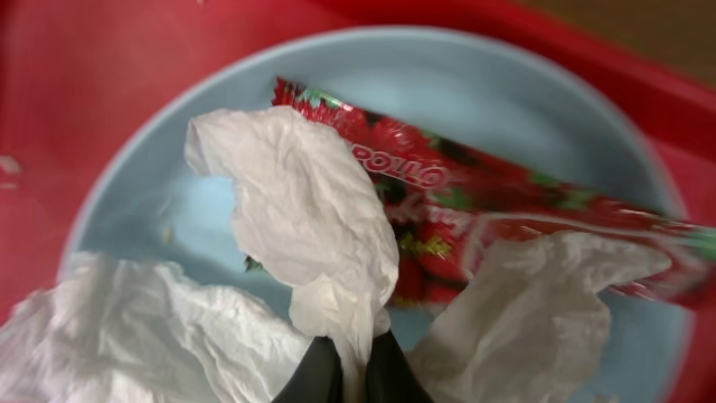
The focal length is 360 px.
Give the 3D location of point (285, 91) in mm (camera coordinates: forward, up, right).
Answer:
(102, 31, -20)

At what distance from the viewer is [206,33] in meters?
0.10

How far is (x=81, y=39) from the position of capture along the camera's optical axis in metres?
0.10

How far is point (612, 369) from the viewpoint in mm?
128

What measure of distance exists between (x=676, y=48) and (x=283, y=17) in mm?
123

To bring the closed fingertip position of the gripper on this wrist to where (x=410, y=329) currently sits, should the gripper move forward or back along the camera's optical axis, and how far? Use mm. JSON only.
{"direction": "forward", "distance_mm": 27}

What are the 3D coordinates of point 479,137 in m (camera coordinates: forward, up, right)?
(0.113, 0.020, 0.038)

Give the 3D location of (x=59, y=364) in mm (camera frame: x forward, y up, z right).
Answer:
(101, -46, -84)

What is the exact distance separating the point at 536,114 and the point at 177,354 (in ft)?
0.44

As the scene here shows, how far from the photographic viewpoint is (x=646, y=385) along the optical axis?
0.13 meters

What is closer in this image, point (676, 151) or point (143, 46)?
point (143, 46)

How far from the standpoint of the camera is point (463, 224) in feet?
0.37

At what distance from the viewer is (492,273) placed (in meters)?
0.11

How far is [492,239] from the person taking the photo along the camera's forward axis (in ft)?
0.37

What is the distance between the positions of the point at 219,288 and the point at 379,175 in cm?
6.3

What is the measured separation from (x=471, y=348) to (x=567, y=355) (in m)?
0.03

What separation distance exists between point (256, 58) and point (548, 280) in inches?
4.16

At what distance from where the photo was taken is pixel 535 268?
0.11 metres

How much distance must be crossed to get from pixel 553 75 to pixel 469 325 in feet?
0.25

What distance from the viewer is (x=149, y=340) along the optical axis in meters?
0.11

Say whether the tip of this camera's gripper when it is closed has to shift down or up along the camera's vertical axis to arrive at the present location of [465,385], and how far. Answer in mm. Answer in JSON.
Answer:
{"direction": "down", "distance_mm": 20}

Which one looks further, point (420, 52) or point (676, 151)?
point (676, 151)

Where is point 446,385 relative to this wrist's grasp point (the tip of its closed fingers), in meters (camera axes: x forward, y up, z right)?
(0.010, -0.020, 0.027)

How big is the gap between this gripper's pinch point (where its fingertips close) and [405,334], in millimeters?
34
